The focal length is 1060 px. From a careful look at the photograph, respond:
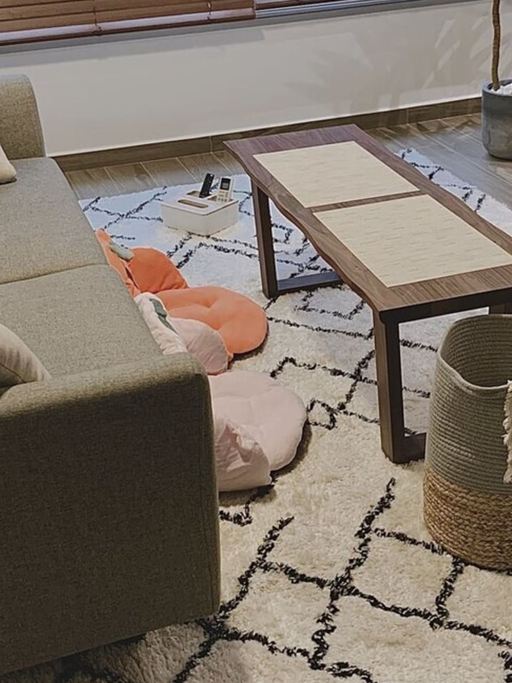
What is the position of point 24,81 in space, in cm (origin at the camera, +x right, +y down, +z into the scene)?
(-70, -79, 321)

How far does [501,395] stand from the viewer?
1793mm

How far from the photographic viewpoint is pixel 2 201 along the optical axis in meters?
2.82

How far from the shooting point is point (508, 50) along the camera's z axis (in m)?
4.63

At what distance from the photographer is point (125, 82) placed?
422 centimetres

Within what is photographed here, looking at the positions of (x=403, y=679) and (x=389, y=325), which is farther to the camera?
(x=389, y=325)

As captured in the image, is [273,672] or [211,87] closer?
[273,672]

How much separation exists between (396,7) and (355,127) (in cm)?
129

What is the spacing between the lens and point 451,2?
446cm

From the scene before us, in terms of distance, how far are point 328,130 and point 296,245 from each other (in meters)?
0.40

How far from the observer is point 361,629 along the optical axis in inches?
73.9

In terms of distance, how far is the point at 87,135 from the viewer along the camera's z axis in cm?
426

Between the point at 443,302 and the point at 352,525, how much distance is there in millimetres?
482

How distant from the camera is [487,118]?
13.5ft

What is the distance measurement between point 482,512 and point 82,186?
2.62 metres

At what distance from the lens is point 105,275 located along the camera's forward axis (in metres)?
2.37

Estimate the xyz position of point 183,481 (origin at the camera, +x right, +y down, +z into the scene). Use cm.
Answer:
(-11, 20, 157)

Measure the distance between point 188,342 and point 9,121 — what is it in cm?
101

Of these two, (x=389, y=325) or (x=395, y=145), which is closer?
(x=389, y=325)

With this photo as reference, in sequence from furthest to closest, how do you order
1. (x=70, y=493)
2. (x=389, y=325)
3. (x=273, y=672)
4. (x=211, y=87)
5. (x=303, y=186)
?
(x=211, y=87)
(x=303, y=186)
(x=389, y=325)
(x=273, y=672)
(x=70, y=493)

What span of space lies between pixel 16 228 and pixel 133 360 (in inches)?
33.2

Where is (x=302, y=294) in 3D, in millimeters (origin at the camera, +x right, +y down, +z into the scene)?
(138, -139, 3121)

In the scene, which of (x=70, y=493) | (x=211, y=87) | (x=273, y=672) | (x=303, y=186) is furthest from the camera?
(x=211, y=87)
